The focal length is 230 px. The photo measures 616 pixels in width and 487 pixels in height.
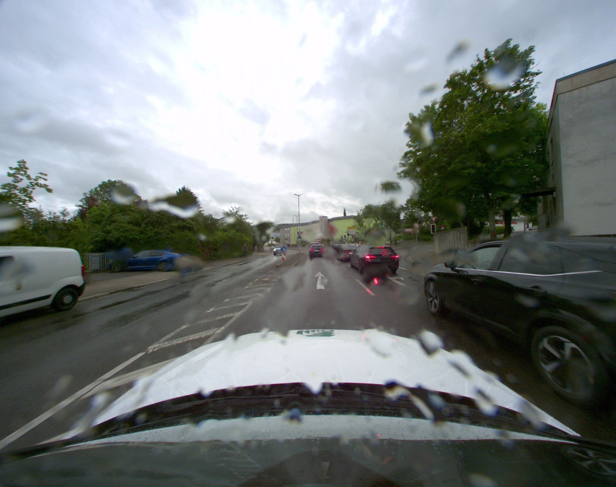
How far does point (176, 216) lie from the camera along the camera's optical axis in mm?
18946

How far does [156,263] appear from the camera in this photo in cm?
1485

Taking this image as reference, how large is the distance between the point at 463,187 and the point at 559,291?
654 inches

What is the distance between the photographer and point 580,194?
11.3m

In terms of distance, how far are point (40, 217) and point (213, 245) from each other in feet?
47.2

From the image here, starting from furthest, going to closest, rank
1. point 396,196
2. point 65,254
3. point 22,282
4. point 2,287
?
point 396,196
point 65,254
point 22,282
point 2,287

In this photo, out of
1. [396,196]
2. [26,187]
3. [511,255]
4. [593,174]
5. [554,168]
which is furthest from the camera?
[396,196]

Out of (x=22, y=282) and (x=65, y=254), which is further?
(x=65, y=254)

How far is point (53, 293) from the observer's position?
19.6 feet

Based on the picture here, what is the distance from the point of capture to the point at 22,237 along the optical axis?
827 cm

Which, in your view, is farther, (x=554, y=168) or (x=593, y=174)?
(x=554, y=168)

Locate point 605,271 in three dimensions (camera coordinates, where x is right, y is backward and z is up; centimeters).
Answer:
(260, -205, -26)

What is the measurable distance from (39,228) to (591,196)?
24025mm

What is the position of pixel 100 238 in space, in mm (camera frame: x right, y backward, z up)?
(-14834, -16132, 257)

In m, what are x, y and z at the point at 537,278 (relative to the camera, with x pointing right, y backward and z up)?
(2.52, -2.58, -0.40)

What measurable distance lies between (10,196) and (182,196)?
67.9 m

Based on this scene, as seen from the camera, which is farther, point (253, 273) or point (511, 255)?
point (253, 273)

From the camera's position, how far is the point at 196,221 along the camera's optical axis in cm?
2054

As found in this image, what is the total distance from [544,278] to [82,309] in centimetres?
976

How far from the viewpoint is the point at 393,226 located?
65374 mm

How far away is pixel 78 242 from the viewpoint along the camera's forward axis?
10038mm

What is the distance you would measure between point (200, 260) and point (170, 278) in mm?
9201

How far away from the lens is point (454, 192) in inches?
572
